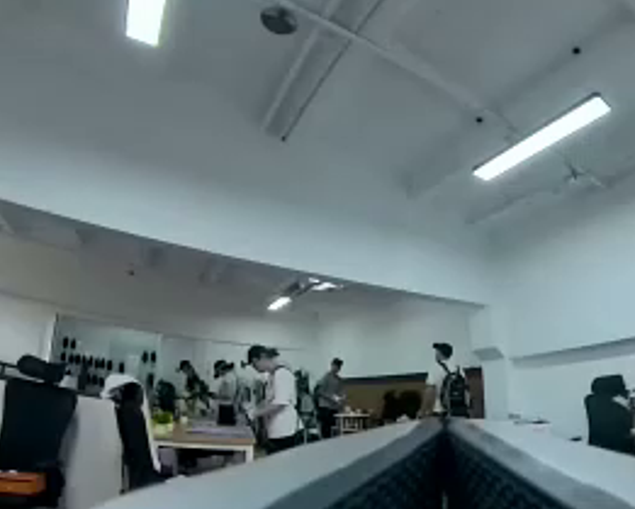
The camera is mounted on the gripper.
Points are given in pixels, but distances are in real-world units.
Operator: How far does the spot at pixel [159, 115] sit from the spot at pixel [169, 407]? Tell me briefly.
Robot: My estimate is 3.05 metres.
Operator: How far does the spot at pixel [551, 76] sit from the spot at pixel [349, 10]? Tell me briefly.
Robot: My estimate is 1.64 metres.
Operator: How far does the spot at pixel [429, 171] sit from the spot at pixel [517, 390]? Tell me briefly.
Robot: My estimate is 2.78 metres.
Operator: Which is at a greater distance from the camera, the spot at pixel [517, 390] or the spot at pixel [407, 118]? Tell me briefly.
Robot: The spot at pixel [517, 390] sits farther back.
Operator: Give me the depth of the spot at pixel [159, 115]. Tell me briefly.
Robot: Maybe 3.14 metres.
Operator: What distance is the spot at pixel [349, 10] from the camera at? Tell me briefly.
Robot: About 2.30 metres from the camera.
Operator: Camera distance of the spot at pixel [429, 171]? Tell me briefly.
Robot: Roughly 3.75 metres.
